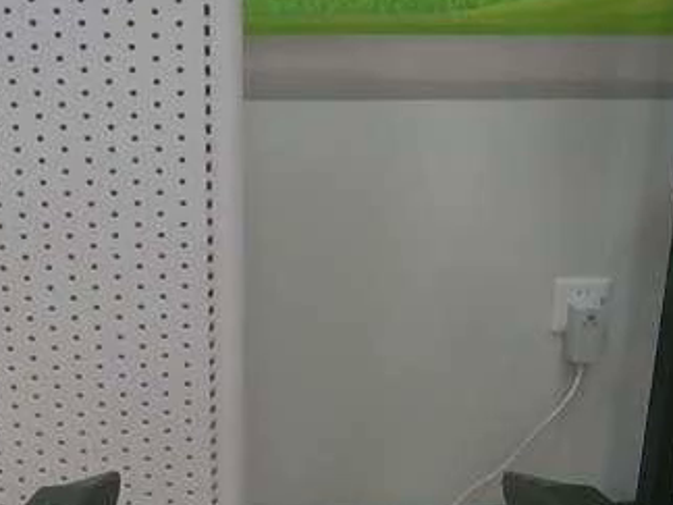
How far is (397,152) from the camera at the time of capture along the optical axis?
1146 millimetres

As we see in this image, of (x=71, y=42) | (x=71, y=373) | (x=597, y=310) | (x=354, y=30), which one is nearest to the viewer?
(x=71, y=42)

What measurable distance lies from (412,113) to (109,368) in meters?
0.653

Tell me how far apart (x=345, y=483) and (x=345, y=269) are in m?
0.341

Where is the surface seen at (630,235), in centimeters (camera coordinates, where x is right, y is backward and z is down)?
(42.6, -122.1, -2.2)

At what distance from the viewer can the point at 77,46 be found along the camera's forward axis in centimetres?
56.4

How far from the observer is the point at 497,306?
3.993 feet

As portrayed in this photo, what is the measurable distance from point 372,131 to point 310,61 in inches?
5.03

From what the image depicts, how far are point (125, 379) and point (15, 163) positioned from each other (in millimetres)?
183

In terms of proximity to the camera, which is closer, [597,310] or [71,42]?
[71,42]

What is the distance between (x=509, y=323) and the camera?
1.225 meters

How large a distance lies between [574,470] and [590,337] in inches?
9.29

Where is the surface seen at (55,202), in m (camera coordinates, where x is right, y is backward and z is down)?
(-0.206, -0.584, -0.036)

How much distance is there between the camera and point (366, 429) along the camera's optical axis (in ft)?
4.042

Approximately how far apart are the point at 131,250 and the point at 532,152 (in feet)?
2.385

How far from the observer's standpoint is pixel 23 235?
1.922 ft

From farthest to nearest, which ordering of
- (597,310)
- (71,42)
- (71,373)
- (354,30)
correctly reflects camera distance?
(597,310) > (354,30) > (71,373) > (71,42)

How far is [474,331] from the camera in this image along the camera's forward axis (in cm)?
122.0

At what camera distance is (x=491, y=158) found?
1.166 m

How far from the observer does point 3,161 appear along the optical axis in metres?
0.572

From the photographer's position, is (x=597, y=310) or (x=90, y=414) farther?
(x=597, y=310)

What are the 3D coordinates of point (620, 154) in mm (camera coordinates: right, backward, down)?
(399, -1192, -136)
